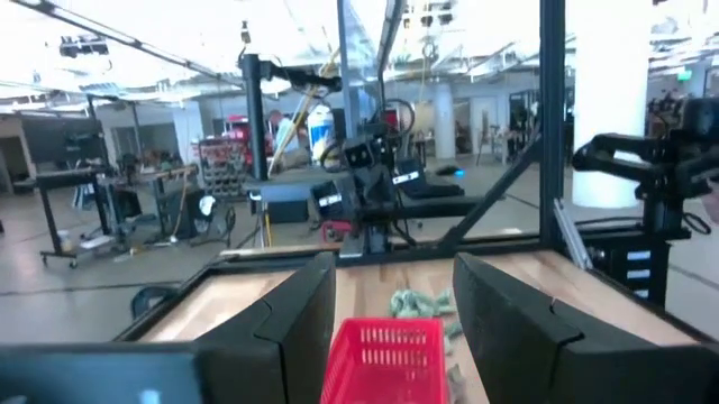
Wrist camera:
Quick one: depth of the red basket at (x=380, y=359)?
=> 1.4 ft
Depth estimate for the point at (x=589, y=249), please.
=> 2.5 ft
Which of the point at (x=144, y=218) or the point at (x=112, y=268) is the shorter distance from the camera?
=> the point at (x=112, y=268)
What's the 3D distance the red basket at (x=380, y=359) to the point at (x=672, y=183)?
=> 2.3 ft
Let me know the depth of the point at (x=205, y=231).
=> 14.0 ft
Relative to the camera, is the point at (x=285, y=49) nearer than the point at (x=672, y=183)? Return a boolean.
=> false
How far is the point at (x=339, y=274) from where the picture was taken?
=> 2.6 ft
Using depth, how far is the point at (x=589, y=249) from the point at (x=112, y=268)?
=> 12.9 ft
